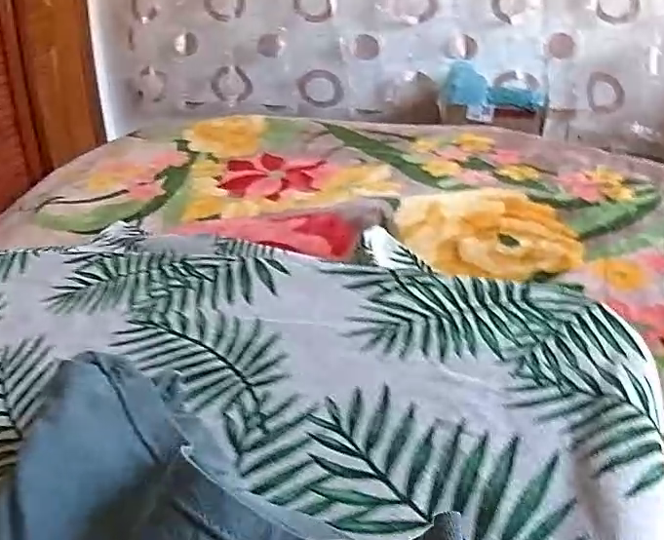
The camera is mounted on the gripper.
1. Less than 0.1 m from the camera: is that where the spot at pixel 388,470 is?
No
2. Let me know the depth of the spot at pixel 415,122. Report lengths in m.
1.951 m
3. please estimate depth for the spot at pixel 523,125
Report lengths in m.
1.702 m
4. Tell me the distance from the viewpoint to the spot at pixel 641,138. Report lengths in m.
1.738 m
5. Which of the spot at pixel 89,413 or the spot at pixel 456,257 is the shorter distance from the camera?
The spot at pixel 89,413
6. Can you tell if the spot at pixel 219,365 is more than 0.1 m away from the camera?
Yes
